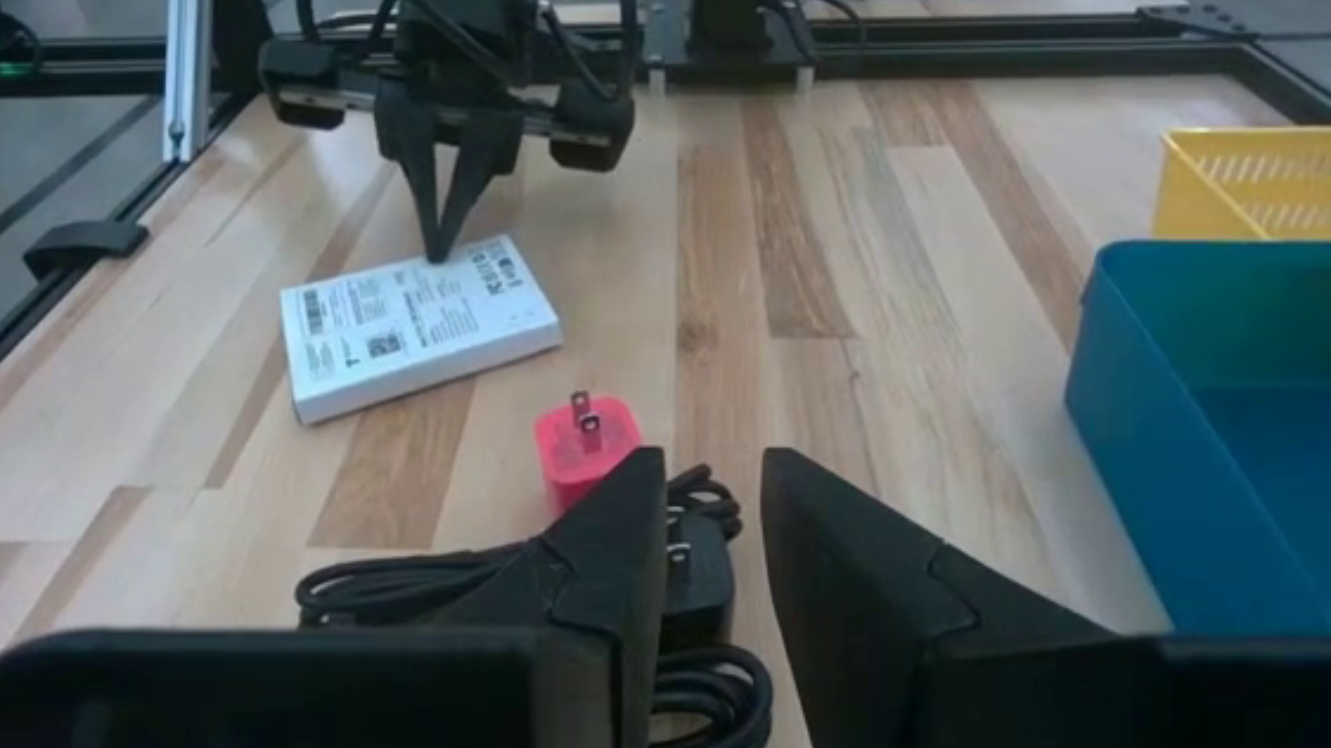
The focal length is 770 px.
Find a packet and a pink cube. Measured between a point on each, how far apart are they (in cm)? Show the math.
Packet: pixel (420, 325), depth ≈ 35.0 cm
Pink cube: pixel (586, 450), depth ≈ 25.9 cm
Difference in the image plane ≈ 9.3 cm
Depth difference = 35.0 - 25.9 = 9.1 cm
Straight-line distance = √(difference in the image plane² + depth difference²) = √(9.3² + 9.1²) = 13.0 cm
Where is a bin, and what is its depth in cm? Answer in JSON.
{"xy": [1254, 420], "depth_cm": 30.8}
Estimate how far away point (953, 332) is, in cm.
35.6
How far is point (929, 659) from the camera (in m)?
0.058
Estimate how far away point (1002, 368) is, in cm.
33.8
